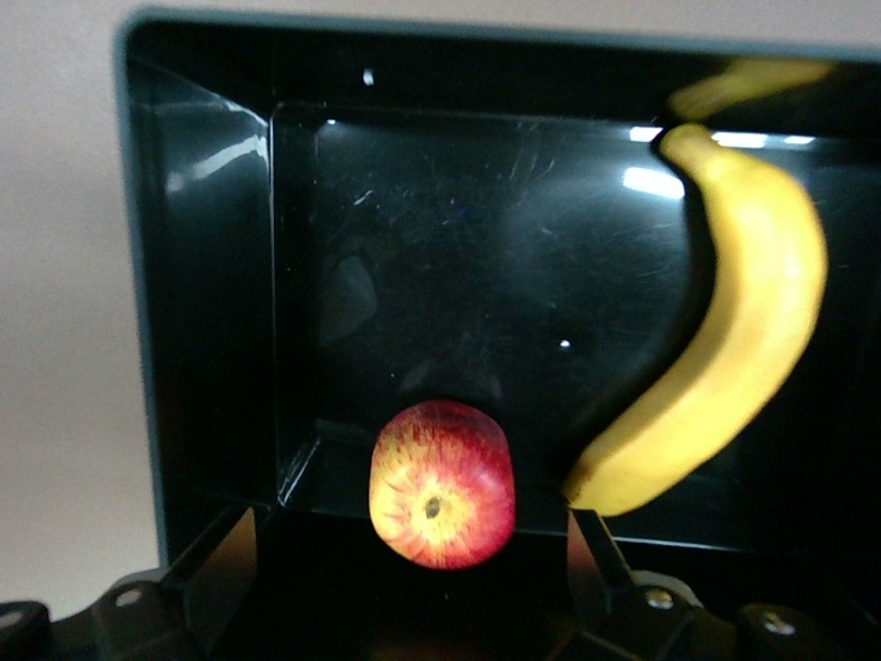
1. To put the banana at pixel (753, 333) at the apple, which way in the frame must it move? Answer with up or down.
Down
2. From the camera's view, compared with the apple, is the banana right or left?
Right
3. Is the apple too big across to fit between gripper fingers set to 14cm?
Nope
